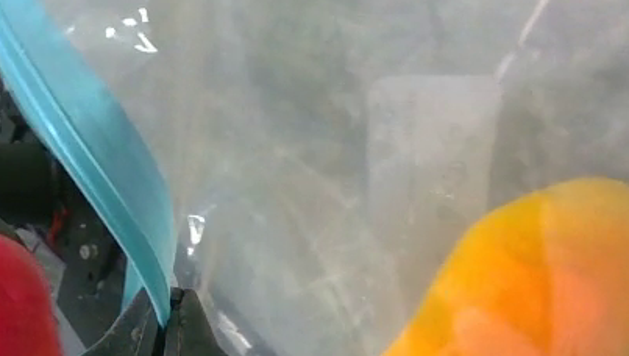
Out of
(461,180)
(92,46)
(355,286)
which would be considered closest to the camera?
(461,180)

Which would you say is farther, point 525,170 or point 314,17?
point 314,17

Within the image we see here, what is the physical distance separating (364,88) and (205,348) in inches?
9.39

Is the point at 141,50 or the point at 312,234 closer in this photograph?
the point at 312,234

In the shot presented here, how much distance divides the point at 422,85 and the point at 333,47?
5.3cm

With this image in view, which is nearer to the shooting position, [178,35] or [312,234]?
[312,234]

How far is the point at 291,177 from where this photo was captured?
355 millimetres

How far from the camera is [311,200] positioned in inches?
13.67

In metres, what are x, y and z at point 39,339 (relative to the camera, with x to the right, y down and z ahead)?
(-0.074, 0.044, 0.173)

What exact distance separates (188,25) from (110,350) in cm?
33.3

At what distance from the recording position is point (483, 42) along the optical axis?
0.943 feet

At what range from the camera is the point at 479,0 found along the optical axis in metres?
0.288

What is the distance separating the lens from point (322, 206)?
0.342 metres

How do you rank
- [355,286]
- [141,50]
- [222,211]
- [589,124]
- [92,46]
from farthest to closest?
[92,46] → [141,50] → [222,211] → [355,286] → [589,124]

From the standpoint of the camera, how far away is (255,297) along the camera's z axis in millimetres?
374

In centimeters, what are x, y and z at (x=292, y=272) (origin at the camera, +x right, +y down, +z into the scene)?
(-1.3, 4.9, 35.5)

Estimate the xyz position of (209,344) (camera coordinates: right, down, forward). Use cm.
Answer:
(-1.6, 2.6, 10.2)

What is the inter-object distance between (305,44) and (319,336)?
0.482 feet

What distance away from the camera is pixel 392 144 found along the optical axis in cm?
31.5

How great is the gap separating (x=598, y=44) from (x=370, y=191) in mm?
110

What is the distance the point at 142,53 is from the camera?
437 millimetres

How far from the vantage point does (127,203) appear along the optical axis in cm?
12.2

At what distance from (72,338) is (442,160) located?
0.339m
